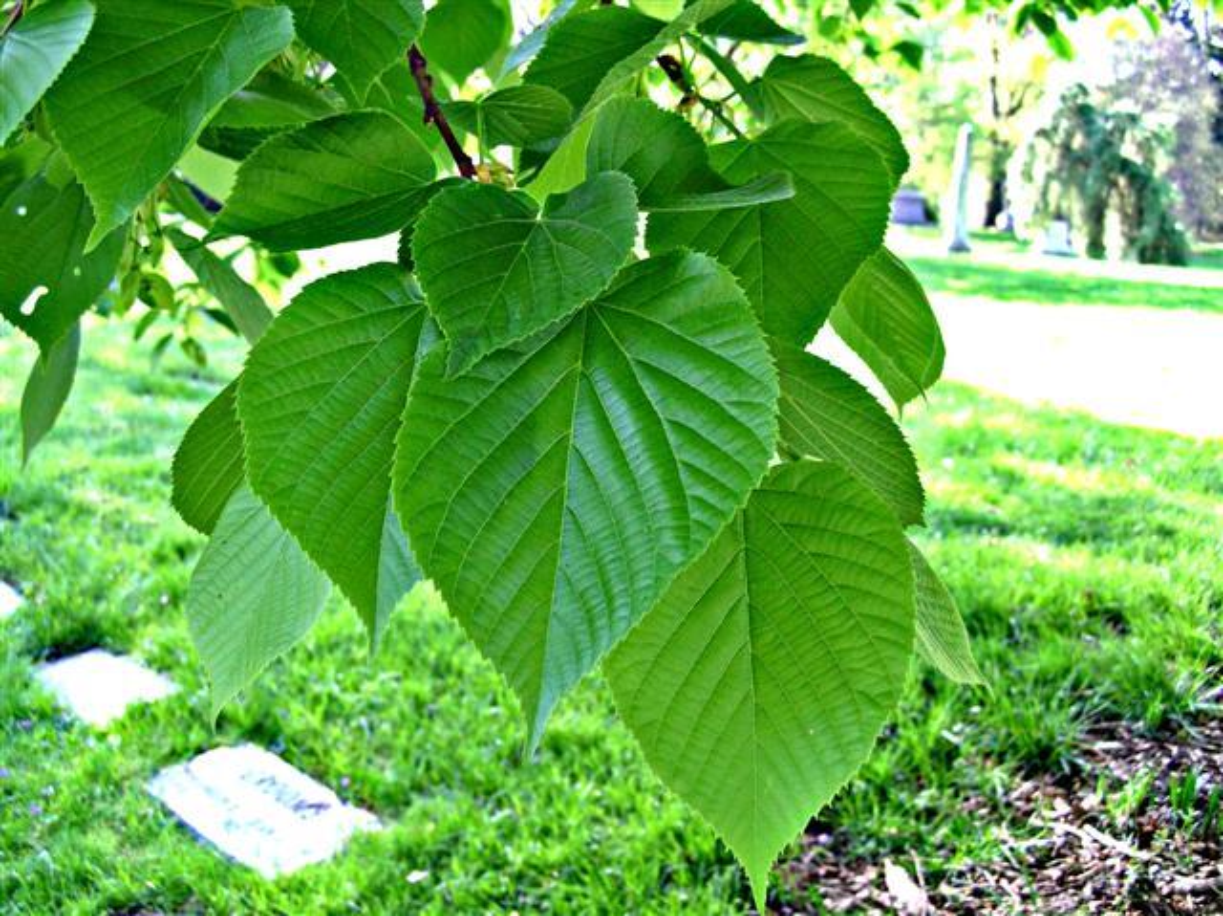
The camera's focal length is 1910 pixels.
For the brown twig at 438,113 versus the green leaf at 585,467, closer to the camera is the green leaf.
To grasp the green leaf at 585,467, the gripper must open about 10.7 cm.
The green leaf at 585,467 lies at a distance from the brown twig at 438,113 of about 14.6 cm.
